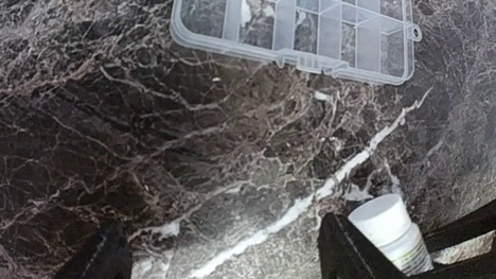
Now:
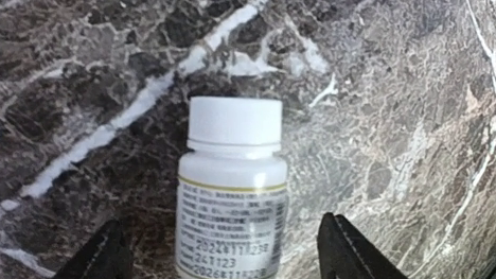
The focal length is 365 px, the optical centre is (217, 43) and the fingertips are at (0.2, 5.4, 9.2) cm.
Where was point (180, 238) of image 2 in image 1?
out of view
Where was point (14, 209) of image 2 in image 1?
out of view
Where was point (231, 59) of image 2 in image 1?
[348, 189]
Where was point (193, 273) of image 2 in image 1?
out of view
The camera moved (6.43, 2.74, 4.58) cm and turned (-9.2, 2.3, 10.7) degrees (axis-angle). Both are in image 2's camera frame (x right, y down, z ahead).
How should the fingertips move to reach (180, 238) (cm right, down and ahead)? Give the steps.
In image 1: out of view, so can't triangulate
Depth ≈ 9.7 cm
Right of the camera ≈ -1.1 cm
Down from the camera ≈ 5.7 cm
Offset = (right, down, depth) - fingertips = (-1.1, 5.7, 9.7) - (0.2, 5.4, 9.2) = (-1.3, 0.3, 0.5) cm
Between the fingers? yes
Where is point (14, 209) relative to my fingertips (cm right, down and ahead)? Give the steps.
In image 1: out of view, so can't triangulate
Depth ≈ 10.1 cm
Right of the camera ≈ -6.9 cm
Down from the camera ≈ 5.6 cm
Offset = (right, down, depth) - fingertips = (-6.9, 5.6, 10.1) - (0.2, 5.4, 9.2) = (-7.1, 0.2, 0.9) cm
Between the fingers? no
